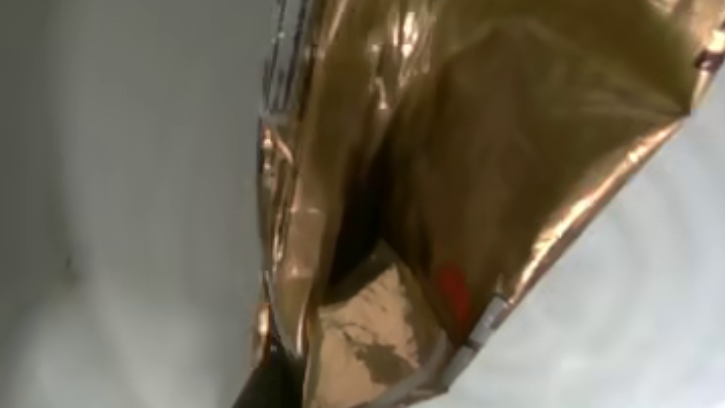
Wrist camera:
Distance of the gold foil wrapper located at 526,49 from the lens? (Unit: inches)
Roughly 3.5in.
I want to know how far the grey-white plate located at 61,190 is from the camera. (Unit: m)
Roughly 0.100m.
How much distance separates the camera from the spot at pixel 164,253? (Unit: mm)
Roughly 104mm.
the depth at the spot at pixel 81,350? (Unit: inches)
Roughly 4.2in.
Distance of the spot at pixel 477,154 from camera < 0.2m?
Yes.
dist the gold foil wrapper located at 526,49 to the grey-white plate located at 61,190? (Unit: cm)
Roughly 7.3cm.
